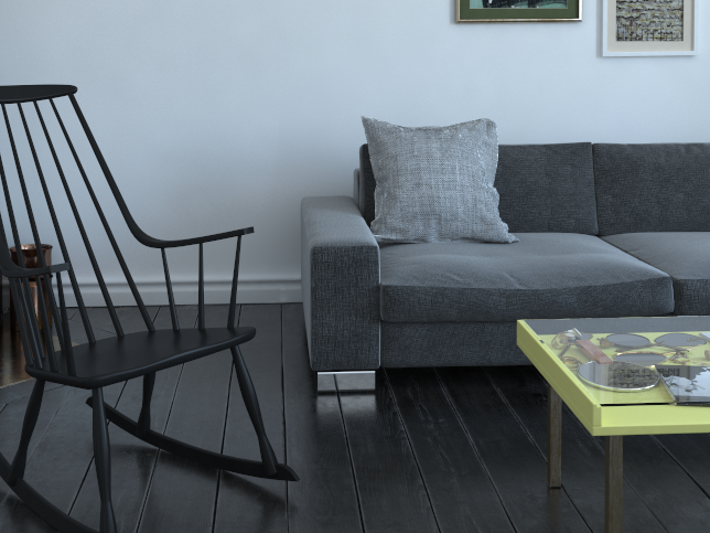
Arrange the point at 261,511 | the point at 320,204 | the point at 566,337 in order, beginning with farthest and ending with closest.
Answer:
the point at 566,337, the point at 320,204, the point at 261,511

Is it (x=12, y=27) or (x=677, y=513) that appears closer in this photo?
(x=677, y=513)

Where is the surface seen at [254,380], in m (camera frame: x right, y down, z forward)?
(-0.34, 0.37, 3.36)

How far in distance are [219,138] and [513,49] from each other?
1.34 meters

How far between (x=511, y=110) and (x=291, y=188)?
40.2 inches

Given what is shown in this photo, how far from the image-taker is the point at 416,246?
355 cm

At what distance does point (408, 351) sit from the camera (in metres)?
3.22

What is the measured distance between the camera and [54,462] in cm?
272

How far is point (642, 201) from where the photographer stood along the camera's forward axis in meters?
3.92

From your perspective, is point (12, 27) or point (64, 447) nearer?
point (64, 447)

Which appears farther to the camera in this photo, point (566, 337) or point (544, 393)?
point (566, 337)

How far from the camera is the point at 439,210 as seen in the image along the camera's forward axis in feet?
11.7

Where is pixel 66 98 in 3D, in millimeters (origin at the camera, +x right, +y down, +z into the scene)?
(-1231, -706, 4064)

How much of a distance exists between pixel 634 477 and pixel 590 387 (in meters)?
8.34

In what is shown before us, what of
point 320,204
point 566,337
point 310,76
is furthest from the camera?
point 566,337

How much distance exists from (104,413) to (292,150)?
7.06 ft

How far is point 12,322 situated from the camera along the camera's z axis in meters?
3.90

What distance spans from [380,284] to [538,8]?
1.68 m

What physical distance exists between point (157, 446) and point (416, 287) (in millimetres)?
922

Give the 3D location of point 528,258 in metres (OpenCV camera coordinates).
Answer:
(0.60, -0.03, 3.41)

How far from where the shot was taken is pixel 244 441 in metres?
2.86

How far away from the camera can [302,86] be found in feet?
13.6

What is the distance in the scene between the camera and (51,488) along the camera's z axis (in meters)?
2.57
